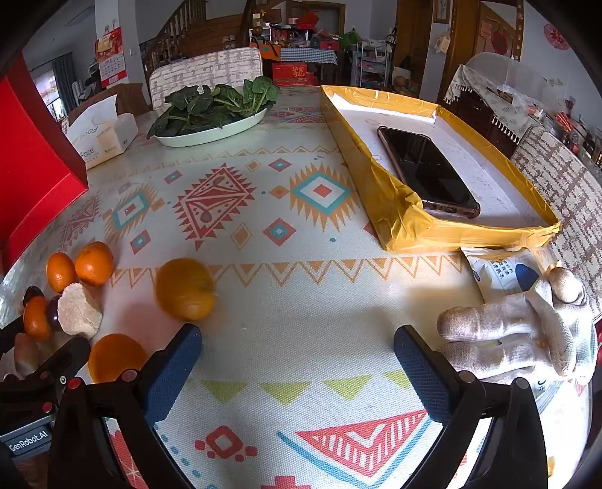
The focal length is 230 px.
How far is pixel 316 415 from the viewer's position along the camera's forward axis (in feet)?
0.293

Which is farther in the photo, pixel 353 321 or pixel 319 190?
pixel 319 190

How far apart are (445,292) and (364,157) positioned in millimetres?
106

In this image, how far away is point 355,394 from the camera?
0.095 metres

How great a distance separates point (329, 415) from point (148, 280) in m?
0.136

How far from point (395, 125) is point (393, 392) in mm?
345

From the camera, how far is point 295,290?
12.9cm

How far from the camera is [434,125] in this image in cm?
31.3

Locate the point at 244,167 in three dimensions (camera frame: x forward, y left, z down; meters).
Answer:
(0.207, 0.051, -0.089)

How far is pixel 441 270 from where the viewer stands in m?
0.137

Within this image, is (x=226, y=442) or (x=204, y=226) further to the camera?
(x=204, y=226)

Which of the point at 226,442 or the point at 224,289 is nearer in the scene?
the point at 226,442

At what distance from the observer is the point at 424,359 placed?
7.5 cm

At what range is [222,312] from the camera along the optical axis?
4.77 inches

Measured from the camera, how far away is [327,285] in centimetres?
13.1

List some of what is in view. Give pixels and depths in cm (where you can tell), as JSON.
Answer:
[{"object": "phone", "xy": [427, 173], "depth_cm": 18.4}, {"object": "tissue box", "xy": [104, 137]}, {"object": "yellow tray", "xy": [399, 214], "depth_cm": 11.8}, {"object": "blurred orange", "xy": [185, 289], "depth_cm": 10.1}]

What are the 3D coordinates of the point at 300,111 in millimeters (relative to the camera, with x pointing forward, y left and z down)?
(310, -5, -233)

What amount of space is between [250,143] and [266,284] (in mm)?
187
